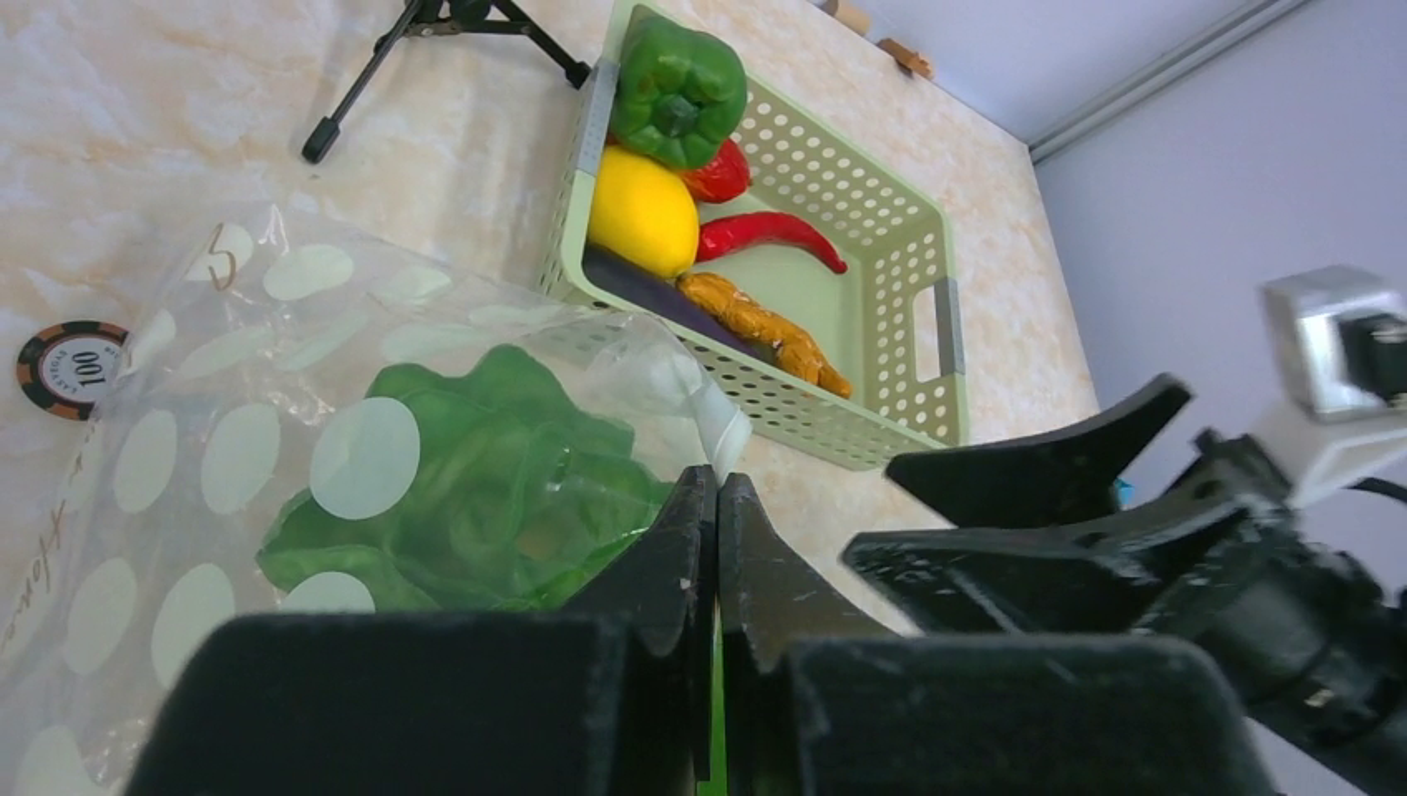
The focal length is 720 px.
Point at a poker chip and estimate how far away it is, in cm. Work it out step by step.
Location: (70, 355)
Endpoints: (51, 411), (82, 320)
Size in the image = √((82 - 51)² + (411 - 320)²) = 96 px
Actual size ≈ 3.7 cm
Distance from the camera = focal length × actual size / size in the image = 720 × 3.7 / 96 = 27.8 cm
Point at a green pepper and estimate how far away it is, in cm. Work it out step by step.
Location: (681, 90)
Endpoints: (620, 75), (740, 119)
Size in the image = √((740 - 620)² + (119 - 75)²) = 128 px
Actual size ≈ 6.7 cm
Distance from the camera = focal length × actual size / size in the image = 720 × 6.7 / 128 = 37.7 cm
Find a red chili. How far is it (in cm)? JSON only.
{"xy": [735, 232], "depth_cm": 48.1}
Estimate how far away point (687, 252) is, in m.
0.416
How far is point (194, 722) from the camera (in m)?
0.031
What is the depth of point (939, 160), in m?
0.768
